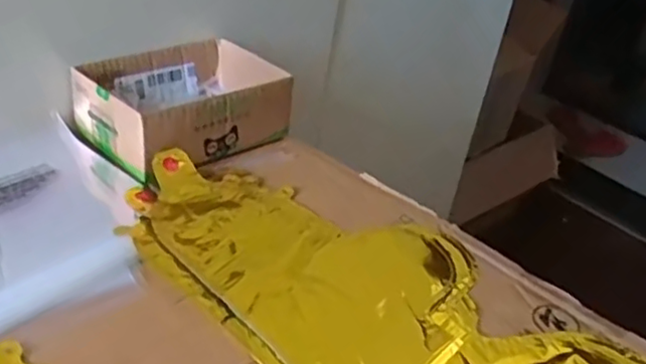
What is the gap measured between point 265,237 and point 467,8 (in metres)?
0.917

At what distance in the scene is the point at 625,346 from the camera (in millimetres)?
521

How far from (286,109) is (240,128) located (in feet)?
0.185

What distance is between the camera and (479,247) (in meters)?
0.599

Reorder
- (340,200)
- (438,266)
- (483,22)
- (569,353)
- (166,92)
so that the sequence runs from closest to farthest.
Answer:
(569,353) → (438,266) → (340,200) → (166,92) → (483,22)

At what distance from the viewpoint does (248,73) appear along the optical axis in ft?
2.424

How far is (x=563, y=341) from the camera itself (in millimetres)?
513

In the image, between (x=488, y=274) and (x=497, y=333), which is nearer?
(x=497, y=333)

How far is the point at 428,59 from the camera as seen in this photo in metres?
1.450

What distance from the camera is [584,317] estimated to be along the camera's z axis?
1.788 ft

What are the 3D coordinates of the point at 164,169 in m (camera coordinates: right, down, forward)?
(-0.142, -0.011, 0.598)

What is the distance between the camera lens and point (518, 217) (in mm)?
1998

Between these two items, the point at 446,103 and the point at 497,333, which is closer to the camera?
the point at 497,333

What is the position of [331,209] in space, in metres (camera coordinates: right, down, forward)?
(0.008, 0.026, 0.640)

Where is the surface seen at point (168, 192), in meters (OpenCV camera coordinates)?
(-0.137, 0.009, 0.592)

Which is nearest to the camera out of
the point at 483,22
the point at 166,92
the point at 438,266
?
the point at 438,266

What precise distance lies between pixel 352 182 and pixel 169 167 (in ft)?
0.590

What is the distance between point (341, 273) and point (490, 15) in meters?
0.931

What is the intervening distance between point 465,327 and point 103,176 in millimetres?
371

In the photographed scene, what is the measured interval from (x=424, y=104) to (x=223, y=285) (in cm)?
107.9

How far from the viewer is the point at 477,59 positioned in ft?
4.528

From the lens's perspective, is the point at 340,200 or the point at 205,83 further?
the point at 205,83

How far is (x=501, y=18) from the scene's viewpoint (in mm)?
1290
